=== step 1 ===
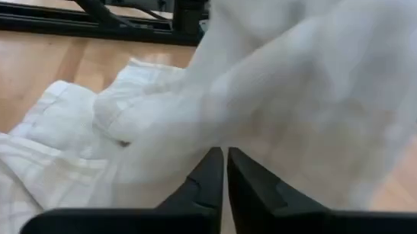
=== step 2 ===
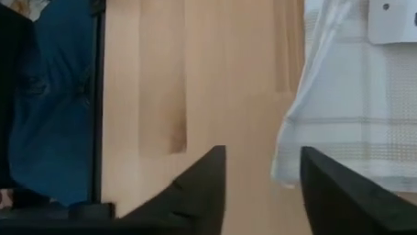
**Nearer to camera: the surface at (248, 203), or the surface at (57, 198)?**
It's the surface at (248, 203).

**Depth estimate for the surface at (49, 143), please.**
It's about 0.627 meters away.

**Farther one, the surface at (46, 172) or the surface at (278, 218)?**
The more distant is the surface at (46, 172).

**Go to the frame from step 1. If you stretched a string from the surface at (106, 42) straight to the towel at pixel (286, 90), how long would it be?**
About 0.388 meters.

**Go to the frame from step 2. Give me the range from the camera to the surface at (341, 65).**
Maybe 0.146 meters.

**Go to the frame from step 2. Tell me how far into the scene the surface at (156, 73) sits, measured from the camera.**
0.226 meters, roughly.

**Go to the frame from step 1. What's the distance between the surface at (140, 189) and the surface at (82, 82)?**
It's about 0.242 meters.

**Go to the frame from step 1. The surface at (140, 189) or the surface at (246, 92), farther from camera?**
The surface at (140, 189) is more distant.

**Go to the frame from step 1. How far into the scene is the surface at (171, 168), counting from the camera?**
Close to 0.124 meters.

